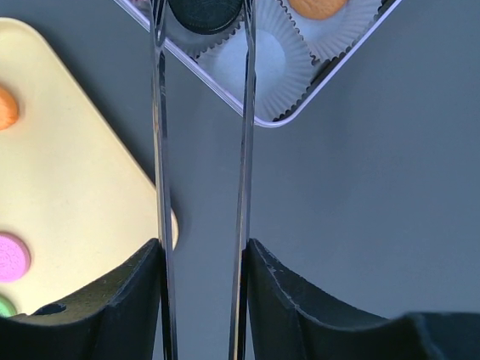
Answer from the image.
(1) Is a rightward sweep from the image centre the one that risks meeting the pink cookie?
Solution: no
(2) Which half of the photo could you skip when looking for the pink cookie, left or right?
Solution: right
